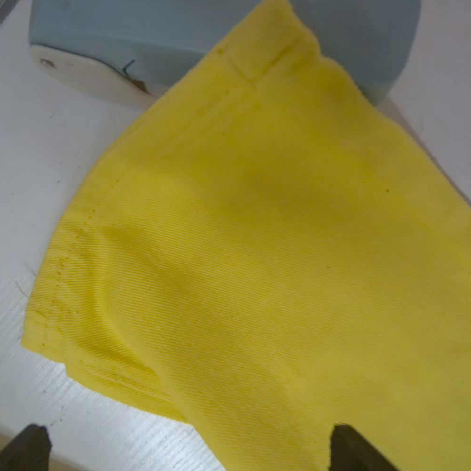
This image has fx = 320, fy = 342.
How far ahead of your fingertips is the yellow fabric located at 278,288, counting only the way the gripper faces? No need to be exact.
8 centimeters forward.
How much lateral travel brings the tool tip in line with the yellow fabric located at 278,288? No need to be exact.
I'd say 4 centimeters to the right.
